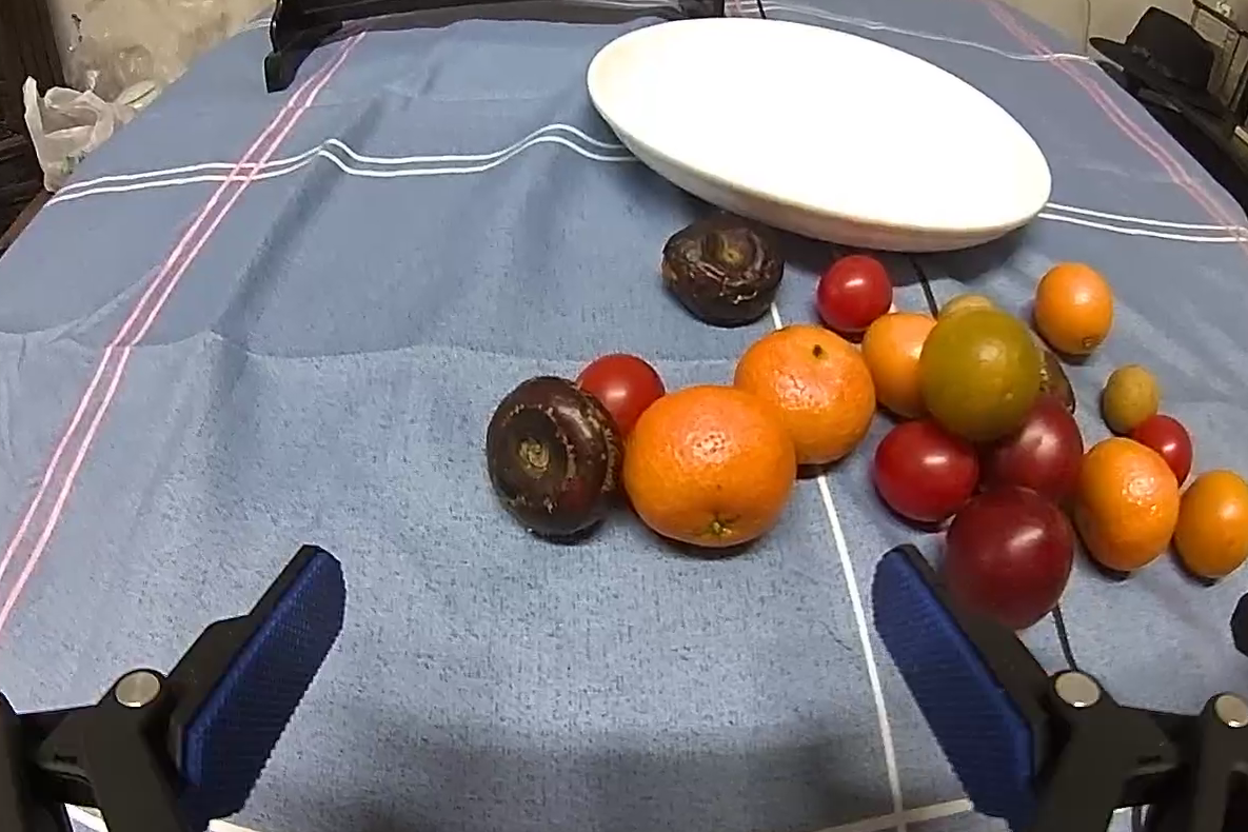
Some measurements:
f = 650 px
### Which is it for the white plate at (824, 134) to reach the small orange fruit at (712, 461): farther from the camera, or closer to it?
closer

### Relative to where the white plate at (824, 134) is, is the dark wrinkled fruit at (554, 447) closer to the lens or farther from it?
closer

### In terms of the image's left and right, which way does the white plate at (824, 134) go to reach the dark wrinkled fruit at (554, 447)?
left

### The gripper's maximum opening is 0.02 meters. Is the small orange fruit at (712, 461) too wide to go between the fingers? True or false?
True

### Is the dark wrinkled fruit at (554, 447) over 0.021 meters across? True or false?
True

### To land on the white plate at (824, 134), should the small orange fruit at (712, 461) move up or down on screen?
up

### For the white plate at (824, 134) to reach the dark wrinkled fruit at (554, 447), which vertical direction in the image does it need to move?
down

